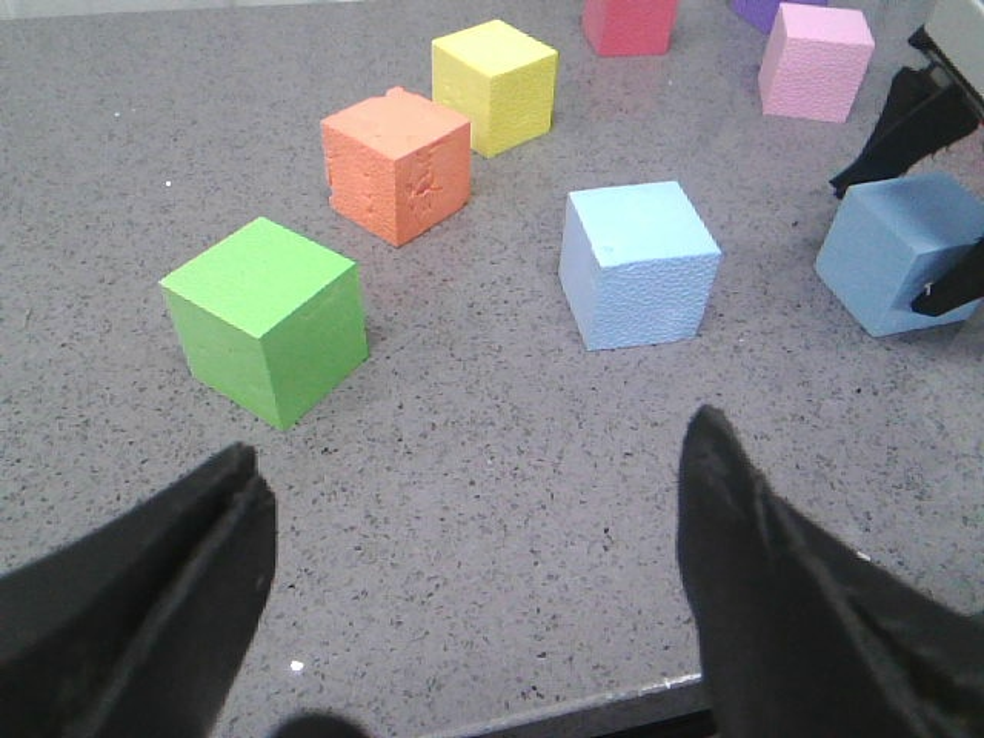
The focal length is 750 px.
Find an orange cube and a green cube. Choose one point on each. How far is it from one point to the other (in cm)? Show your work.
Orange cube: pixel (397, 149), depth ≈ 40.9 cm
Green cube: pixel (265, 306), depth ≈ 31.7 cm
Gap in the image plane ≈ 9.9 cm
Depth gap = 40.9 − 31.7 = 9.2 cm
Distance = √(gap in the image plane² + depth gap²) = √(9.9² + 9.2²) = 13.5 cm
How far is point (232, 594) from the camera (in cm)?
9.5
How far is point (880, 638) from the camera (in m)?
0.07
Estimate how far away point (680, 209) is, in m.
0.38
